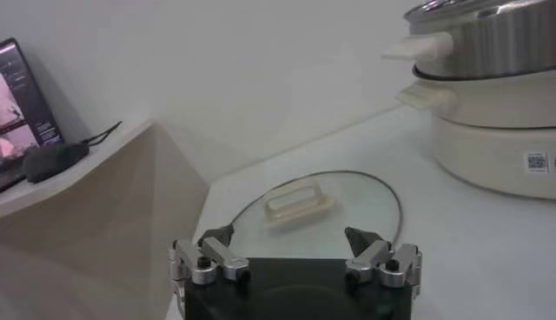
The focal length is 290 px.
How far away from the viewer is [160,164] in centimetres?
70.7

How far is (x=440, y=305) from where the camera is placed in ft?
0.846

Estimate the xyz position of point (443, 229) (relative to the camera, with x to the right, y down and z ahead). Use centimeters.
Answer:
(18.8, 7.7, 32.4)

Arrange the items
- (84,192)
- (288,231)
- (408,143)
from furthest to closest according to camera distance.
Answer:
1. (84,192)
2. (408,143)
3. (288,231)

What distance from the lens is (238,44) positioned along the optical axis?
0.609 m

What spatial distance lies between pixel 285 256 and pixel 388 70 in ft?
1.596

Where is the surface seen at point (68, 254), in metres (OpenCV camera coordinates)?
(-0.589, 0.259, 0.788)

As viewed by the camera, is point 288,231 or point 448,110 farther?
point 288,231

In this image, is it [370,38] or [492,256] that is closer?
[492,256]

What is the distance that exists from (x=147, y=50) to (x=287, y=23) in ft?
0.991

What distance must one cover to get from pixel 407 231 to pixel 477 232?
0.232ft

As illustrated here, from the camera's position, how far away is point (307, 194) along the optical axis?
41.7 centimetres

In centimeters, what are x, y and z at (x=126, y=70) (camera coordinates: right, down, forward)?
(-33.4, -19.7, 61.9)

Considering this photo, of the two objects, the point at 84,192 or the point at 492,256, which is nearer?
the point at 492,256

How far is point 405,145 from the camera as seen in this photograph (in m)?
0.514

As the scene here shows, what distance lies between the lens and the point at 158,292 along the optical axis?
0.861 m

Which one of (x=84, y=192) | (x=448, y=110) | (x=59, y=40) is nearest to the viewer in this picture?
(x=448, y=110)

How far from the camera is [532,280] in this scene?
24.3 cm

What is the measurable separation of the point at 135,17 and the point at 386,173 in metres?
0.575

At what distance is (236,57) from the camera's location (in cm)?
61.9

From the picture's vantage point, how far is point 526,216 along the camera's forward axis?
0.972ft

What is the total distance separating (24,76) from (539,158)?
856 millimetres

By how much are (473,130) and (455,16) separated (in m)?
0.125
